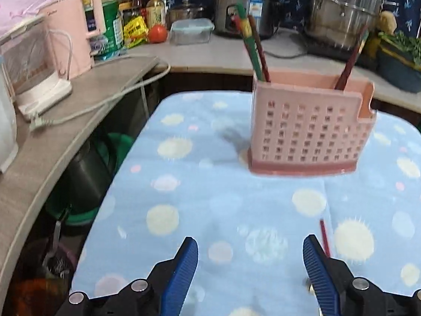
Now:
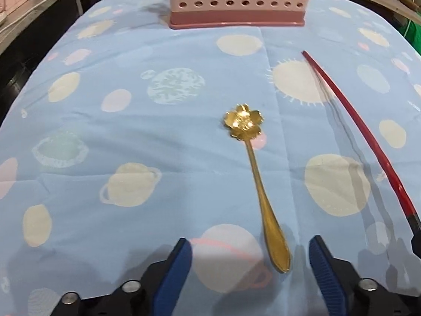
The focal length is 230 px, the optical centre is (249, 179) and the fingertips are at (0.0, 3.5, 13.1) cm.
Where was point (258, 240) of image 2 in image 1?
out of view
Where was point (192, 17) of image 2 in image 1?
[271, 167]
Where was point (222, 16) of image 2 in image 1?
[295, 168]
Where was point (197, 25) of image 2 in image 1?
[274, 173]
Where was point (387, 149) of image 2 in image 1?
[403, 288]
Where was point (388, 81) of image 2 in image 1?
[414, 224]
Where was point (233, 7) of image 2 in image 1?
[305, 162]
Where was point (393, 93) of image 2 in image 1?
[417, 236]
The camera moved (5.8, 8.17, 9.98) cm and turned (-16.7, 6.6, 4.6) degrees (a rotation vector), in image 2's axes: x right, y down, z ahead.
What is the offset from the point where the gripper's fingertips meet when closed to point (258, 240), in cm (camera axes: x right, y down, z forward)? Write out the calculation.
In image 1: out of view, so can't triangulate
Estimated depth ≈ 13.6 cm
Right of the camera = (x - centre x) · depth / focal length = (258 - 249) · 13.6 / 230 = 0.5 cm
Down from the camera = (y - centre y) · depth / focal length = (240 - 179) · 13.6 / 230 = 3.6 cm
From the fingertips = (right, down, depth) - fingertips = (0.5, 3.6, 13.6) - (0.0, 3.5, 13.1) = (0.5, 0.1, 0.5) cm
If I closed now, would that point be between the fingertips? yes
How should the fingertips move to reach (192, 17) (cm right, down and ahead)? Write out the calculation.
In image 1: (271, 167)
Lens distortion: too large to triangulate
Estimated depth ≈ 22.6 cm
Right of the camera ≈ -7.0 cm
Down from the camera ≈ -19.9 cm
From the fingertips = (right, down, depth) - fingertips = (-7.0, -19.9, 22.6) - (0.0, 3.5, 13.1) = (-7.0, -23.4, 9.5) cm
If I closed now, would that point be between the fingertips? no
